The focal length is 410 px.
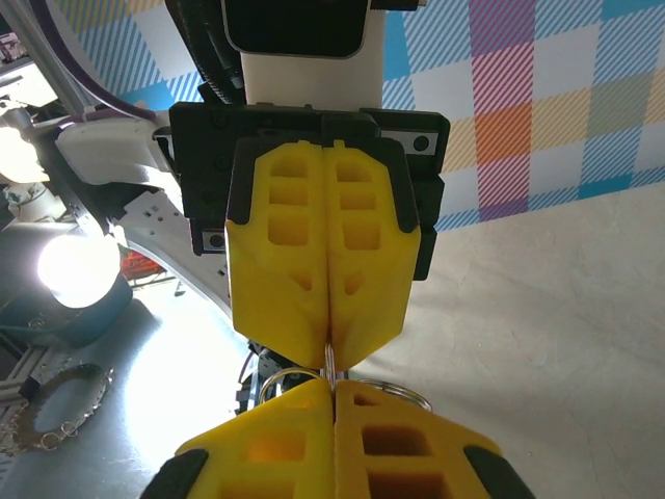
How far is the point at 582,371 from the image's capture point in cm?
44.6

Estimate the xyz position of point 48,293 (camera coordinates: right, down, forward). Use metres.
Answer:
(-0.398, 0.061, 0.576)

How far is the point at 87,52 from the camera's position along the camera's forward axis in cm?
56.8

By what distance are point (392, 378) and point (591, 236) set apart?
0.367m

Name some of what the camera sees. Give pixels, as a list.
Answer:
- keyring (398, 389)

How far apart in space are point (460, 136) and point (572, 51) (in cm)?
18.5

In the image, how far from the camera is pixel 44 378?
673 mm

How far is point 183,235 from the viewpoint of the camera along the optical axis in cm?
43.3

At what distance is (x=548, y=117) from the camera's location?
63.5cm

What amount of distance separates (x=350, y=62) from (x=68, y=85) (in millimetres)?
596

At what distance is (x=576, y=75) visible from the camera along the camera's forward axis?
0.597m

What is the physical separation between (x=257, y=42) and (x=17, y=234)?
2.084ft

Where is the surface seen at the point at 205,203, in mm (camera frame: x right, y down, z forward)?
(-46, -18, 152)

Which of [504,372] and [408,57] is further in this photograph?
[408,57]

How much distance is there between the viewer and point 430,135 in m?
0.156

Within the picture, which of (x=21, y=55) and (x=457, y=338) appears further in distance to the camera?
(x=21, y=55)

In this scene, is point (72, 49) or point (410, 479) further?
point (72, 49)

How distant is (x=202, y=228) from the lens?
16.3 cm
